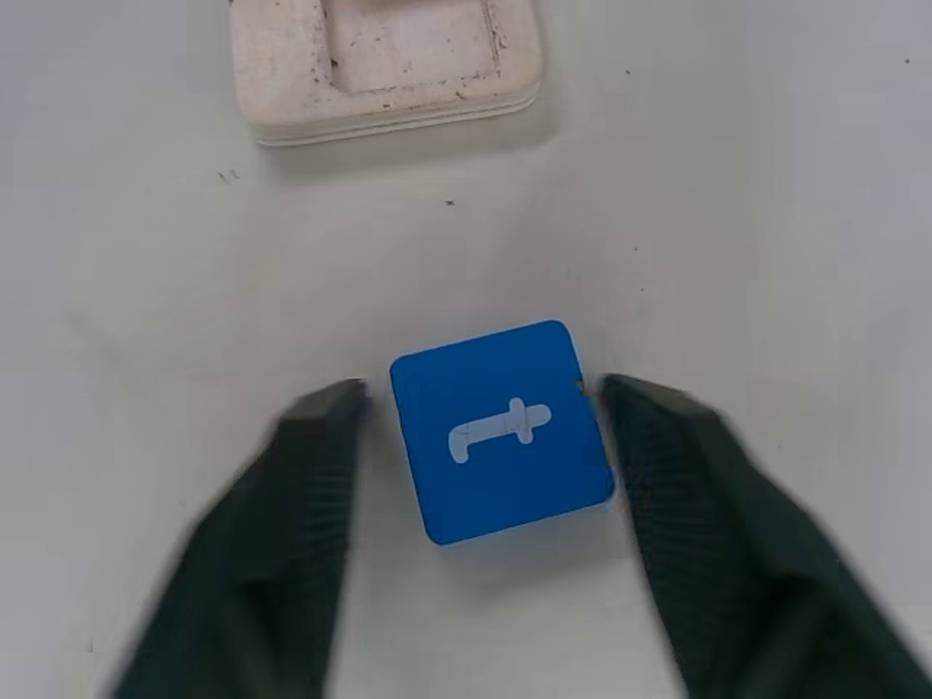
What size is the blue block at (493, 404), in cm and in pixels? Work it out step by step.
Real size ~ 3.3 cm
Edges: (477, 338), (524, 523)
Size in the image = sqrt((524 - 477)**2 + (523 - 338)**2) = 191 px
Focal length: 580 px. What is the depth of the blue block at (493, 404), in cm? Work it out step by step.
Distance from the camera = focal length * real size / size in the image = 580 * 3.3 / 191 = 10.0 cm
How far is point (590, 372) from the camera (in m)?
0.119
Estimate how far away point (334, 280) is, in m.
0.124
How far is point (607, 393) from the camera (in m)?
0.108
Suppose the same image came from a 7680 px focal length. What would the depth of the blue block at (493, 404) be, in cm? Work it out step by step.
Distance from the camera = focal length * real size / size in the image = 7680 * 3.3 / 191 = 132.7 cm
